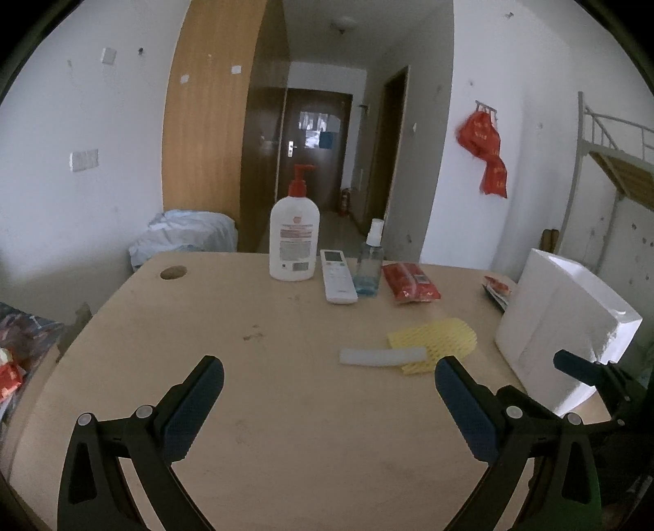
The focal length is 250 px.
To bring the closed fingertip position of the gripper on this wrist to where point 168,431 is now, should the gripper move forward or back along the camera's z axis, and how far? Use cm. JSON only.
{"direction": "back", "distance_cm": 7.4}

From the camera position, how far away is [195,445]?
16.5 centimetres

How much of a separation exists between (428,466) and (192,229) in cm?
144.7

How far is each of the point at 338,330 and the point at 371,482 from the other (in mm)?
207

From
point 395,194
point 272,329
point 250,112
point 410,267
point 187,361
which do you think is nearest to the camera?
point 187,361

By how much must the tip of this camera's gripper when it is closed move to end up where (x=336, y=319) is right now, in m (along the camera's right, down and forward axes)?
(0.011, 0.016, 0.227)

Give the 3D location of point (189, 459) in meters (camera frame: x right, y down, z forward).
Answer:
(-0.119, 0.150, 0.152)

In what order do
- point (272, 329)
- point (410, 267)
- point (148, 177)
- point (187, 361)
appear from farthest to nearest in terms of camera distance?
point (148, 177)
point (410, 267)
point (272, 329)
point (187, 361)

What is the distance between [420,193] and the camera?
5.547ft

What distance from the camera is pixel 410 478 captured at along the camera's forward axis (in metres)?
0.162

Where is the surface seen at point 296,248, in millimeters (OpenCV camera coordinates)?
(-52, -58, 408)

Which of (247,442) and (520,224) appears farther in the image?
(520,224)

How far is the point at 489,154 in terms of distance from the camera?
1.262 metres

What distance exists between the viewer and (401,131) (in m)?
1.947

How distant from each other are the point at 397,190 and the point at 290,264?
1.986 metres

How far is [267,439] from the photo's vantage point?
7.43 inches

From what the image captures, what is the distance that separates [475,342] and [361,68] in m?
4.317

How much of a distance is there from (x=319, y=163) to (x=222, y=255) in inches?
143.34

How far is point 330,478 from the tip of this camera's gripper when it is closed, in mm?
129

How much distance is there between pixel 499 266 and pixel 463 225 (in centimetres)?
61.2

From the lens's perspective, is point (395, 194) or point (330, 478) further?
point (395, 194)

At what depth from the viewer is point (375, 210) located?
2.689 metres

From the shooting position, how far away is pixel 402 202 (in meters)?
2.006

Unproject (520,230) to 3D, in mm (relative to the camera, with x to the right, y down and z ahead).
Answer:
(1659, -464, 1670)

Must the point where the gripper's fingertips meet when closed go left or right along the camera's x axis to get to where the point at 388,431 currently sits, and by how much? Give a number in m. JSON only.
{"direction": "right", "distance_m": 0.058}

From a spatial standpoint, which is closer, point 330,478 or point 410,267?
point 330,478

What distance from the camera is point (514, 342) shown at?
284 mm
